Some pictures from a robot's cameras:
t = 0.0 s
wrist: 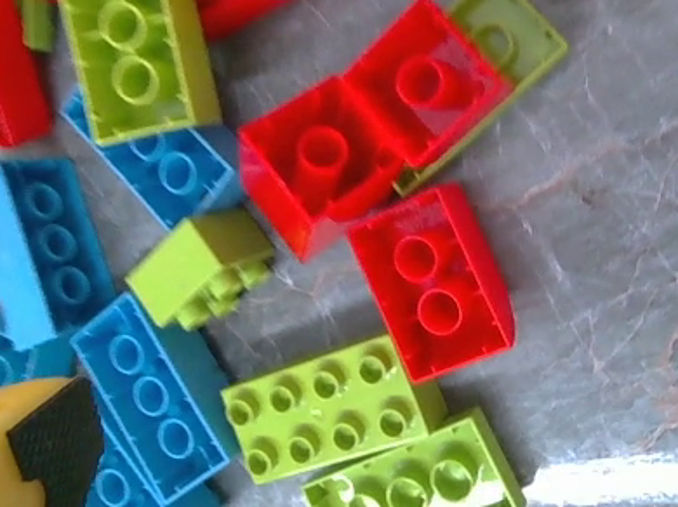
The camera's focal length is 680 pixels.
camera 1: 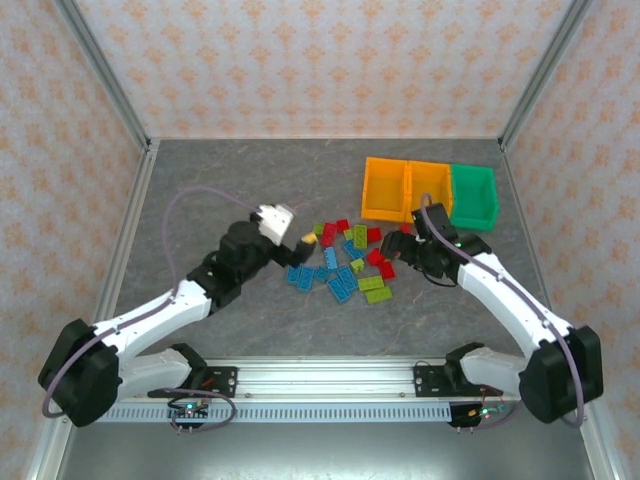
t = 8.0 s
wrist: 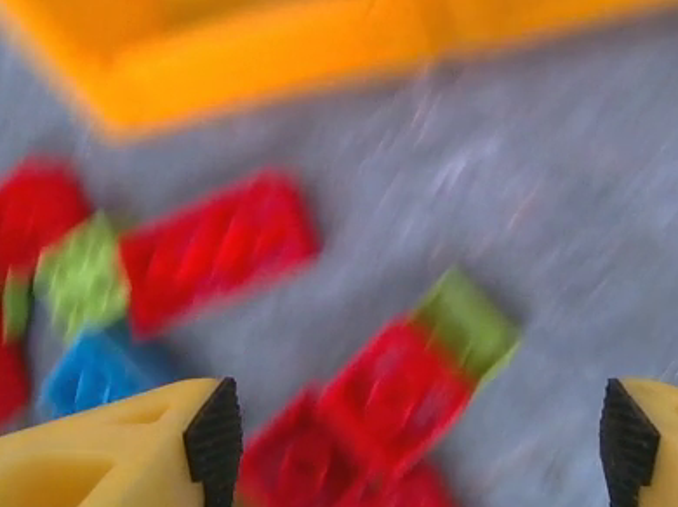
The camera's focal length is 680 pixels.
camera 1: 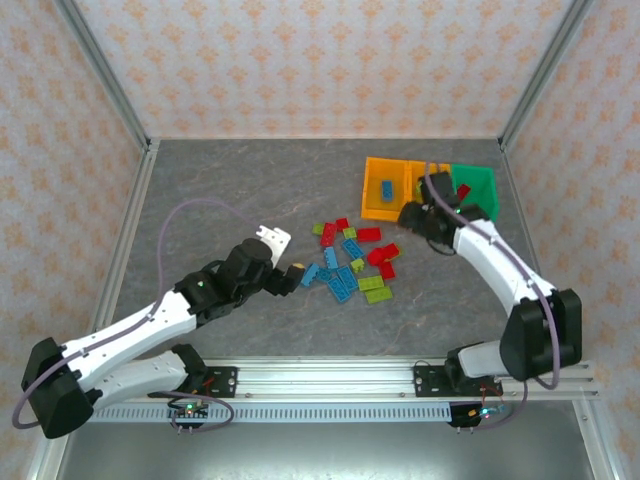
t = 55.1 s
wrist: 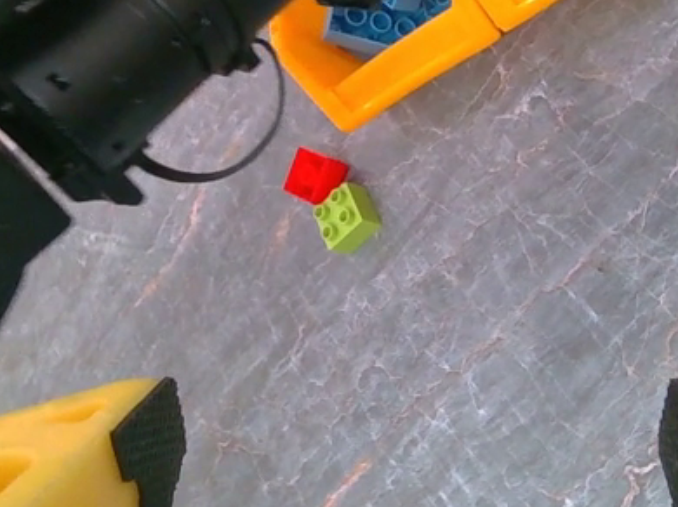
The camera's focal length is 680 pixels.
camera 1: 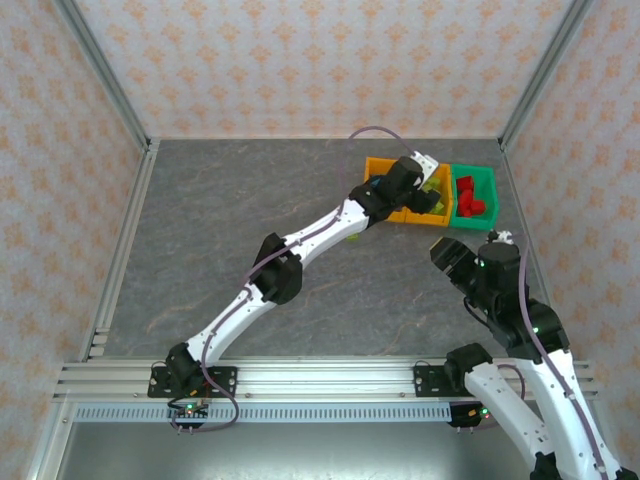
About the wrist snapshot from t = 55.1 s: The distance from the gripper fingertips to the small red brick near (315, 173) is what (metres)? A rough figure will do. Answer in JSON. {"value_m": 0.36}
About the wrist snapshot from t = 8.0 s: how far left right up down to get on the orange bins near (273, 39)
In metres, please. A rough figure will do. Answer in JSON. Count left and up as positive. {"left_m": 0.04, "up_m": 0.02}
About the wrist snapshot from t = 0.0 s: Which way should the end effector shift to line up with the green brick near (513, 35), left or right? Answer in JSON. {"value": "right"}
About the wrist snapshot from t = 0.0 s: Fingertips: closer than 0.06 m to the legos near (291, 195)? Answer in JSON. {"value": false}
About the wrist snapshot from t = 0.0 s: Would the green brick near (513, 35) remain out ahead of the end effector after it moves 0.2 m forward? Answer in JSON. {"value": false}
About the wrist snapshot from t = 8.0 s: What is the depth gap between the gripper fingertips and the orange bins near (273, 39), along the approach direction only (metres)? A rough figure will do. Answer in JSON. {"value_m": 0.13}
